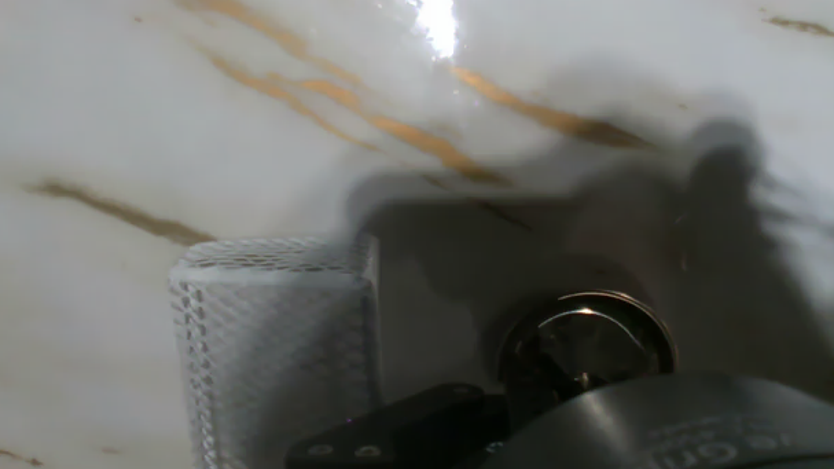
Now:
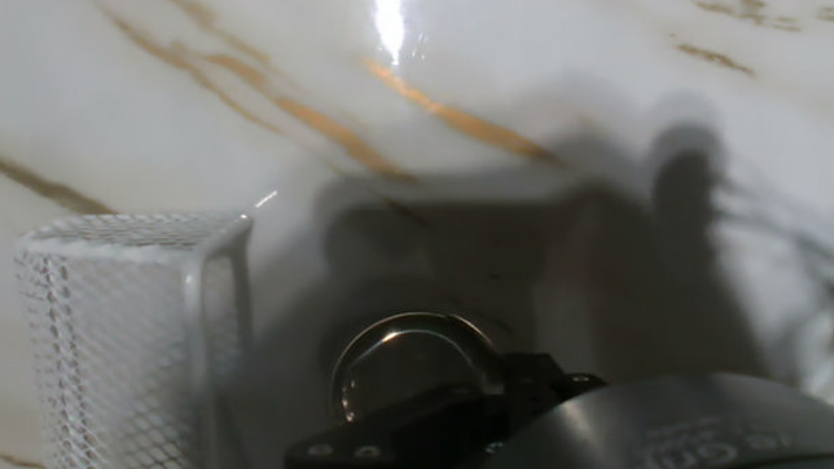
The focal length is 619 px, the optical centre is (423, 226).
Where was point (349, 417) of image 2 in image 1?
hidden
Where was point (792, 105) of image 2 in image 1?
out of view
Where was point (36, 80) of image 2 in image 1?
[147, 124]
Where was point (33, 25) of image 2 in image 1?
[139, 72]
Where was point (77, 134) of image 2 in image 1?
[190, 169]
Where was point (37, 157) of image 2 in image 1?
[156, 195]
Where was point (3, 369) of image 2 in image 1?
[144, 394]
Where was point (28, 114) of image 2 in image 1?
[143, 156]
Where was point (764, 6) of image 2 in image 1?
out of view
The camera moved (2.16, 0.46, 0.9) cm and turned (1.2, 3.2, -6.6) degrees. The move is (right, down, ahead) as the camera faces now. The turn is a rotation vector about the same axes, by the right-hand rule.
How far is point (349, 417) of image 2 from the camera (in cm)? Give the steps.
Match in image 1: hidden, so can't triangulate
Depth ≈ 22.0 cm
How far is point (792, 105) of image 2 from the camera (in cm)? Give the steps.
Match in image 1: out of view, so can't triangulate
Depth ≈ 21.0 cm
